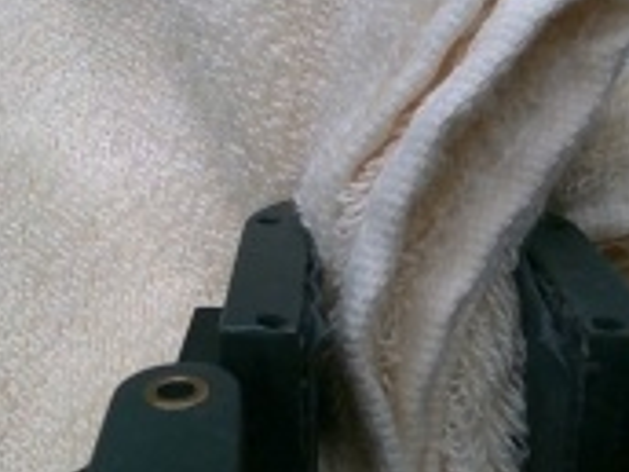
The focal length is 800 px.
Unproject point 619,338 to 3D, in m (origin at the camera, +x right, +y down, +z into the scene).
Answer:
(0.028, 0.009, 0.072)

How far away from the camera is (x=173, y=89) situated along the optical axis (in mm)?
117

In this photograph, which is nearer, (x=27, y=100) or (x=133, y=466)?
(x=133, y=466)

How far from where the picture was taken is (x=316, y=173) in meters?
0.09

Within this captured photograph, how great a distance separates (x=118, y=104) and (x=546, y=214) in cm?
6.7

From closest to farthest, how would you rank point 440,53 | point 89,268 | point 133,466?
point 133,466, point 440,53, point 89,268

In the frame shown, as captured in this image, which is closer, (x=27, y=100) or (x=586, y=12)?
(x=586, y=12)

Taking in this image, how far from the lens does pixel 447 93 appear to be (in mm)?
81

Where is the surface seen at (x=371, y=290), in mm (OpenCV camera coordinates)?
(6, 6, 84)

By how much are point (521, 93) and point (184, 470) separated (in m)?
0.05

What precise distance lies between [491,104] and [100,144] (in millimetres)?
65

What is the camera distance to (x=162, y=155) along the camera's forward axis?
0.12 metres

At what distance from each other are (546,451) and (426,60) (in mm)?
42

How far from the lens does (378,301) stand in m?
0.09

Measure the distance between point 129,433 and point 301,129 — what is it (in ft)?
0.15

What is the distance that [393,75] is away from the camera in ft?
0.28

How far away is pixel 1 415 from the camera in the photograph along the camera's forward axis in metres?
0.11

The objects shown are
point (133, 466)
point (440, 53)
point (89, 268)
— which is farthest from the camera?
point (89, 268)

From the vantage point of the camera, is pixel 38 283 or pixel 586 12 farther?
pixel 38 283

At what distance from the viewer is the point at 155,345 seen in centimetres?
10.6

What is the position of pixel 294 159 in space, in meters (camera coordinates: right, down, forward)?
(-0.002, -0.010, 0.100)

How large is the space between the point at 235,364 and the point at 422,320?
0.073 feet

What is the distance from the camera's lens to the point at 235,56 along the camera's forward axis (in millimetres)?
104
